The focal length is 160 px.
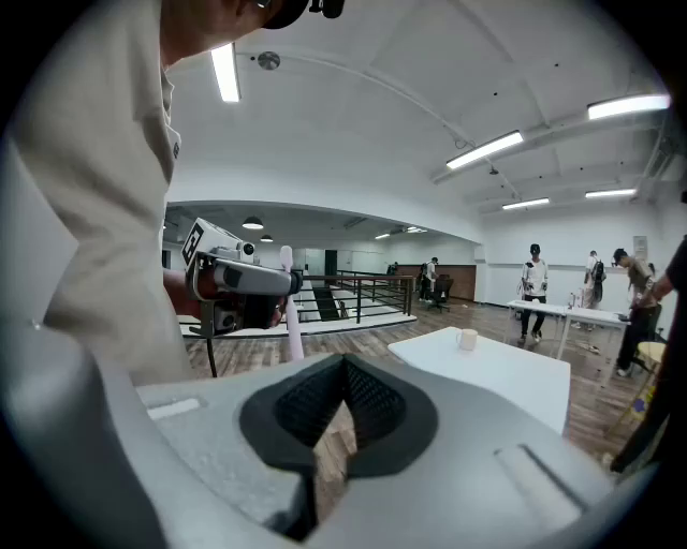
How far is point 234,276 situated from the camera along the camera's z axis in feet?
0.523

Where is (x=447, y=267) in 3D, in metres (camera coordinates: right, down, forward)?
(4.289, -0.220, 6.204)

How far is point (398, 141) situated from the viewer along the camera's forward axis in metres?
2.576

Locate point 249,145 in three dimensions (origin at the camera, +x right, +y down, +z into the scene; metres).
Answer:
(-1.602, -2.128, 2.045)

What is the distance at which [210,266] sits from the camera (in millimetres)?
171

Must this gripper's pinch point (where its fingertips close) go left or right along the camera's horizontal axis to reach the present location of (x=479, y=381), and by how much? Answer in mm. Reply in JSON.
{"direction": "right", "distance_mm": 520}

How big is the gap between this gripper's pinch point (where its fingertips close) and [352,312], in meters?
3.675

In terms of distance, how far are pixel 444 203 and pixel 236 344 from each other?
544.0 centimetres

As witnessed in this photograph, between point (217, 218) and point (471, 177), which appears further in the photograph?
point (217, 218)

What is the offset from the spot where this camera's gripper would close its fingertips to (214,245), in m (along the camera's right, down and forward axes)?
(-0.169, -0.090, 0.073)

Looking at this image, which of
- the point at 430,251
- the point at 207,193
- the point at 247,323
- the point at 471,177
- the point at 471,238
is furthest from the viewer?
the point at 430,251

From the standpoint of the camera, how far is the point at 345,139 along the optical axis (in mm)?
2624

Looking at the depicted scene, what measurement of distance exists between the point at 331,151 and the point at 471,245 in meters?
5.756

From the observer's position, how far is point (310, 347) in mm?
2118

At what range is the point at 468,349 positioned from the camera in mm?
673

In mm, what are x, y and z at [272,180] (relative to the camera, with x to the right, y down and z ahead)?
(-1182, -1482, 2266)

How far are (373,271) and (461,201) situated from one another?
3.641 meters

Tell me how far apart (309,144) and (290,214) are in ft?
8.616

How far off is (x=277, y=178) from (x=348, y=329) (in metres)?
2.834

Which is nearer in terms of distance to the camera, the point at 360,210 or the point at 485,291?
the point at 360,210

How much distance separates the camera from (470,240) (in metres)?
4.276

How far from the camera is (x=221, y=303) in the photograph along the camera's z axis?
185 millimetres

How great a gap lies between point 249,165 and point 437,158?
12.273ft

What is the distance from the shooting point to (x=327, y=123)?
92.94 inches

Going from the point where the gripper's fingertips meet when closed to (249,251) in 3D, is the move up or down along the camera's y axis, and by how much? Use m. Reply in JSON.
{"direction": "up", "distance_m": 0.086}

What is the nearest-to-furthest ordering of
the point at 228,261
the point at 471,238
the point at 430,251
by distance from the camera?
the point at 228,261
the point at 471,238
the point at 430,251
